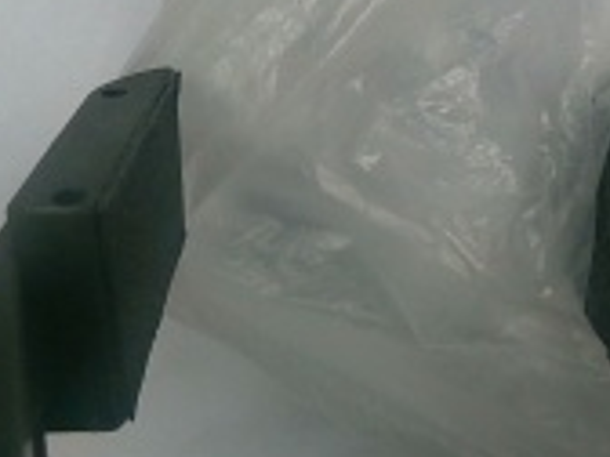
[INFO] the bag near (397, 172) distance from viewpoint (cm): 12.0
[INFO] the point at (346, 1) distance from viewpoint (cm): 12.0
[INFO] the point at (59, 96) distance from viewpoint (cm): 13.4
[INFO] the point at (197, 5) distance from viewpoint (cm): 12.8
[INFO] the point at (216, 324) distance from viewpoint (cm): 13.0
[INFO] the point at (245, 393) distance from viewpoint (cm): 12.9
